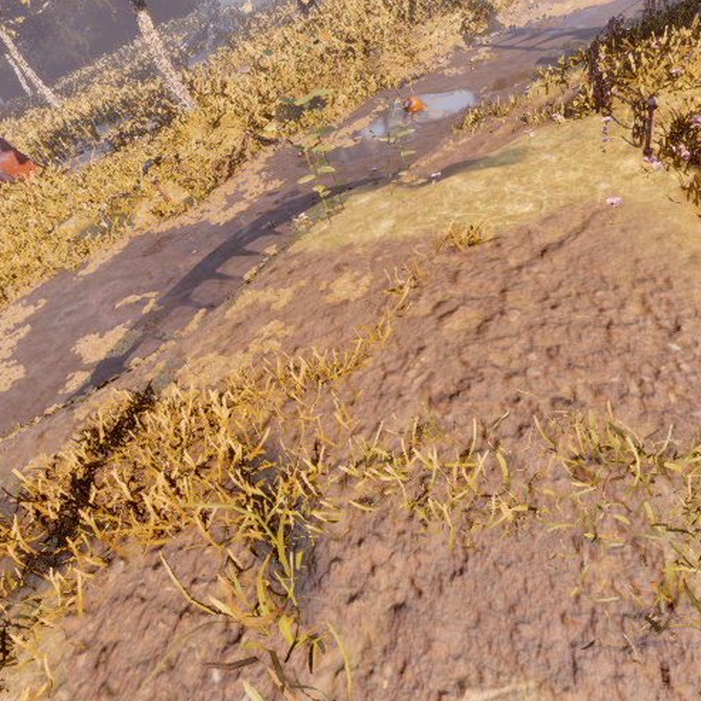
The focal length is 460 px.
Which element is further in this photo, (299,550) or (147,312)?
(147,312)

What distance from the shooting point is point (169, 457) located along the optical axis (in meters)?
4.97

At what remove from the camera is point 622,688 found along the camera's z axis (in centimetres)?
268

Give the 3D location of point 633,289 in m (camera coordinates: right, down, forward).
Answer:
(3.26, -0.70, 5.05)

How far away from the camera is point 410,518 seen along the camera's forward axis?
3.93 metres

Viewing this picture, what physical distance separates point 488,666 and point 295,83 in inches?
814

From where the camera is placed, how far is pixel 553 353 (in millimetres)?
4742

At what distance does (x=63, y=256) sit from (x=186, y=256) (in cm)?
555

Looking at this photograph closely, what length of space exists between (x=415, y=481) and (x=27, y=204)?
67.1 ft

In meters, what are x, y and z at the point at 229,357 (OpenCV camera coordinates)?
(-1.72, 0.10, 6.66)

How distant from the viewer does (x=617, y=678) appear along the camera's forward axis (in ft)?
8.91

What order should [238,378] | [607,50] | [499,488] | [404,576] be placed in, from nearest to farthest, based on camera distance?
[404,576] → [499,488] → [238,378] → [607,50]

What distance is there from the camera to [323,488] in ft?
14.6

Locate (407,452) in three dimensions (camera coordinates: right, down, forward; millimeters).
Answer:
(565, 998, 4433)

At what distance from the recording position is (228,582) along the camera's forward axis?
3965mm

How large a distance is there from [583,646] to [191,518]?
3.31 meters

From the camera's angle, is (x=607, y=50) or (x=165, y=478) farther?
(x=607, y=50)

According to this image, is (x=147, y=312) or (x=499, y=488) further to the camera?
(x=147, y=312)

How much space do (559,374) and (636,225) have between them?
9.38 ft

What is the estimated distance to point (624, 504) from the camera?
341 cm

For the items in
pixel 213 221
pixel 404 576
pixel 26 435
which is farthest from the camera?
pixel 213 221

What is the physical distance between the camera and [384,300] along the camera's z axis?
6.43 meters

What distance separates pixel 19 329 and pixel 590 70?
1421 centimetres
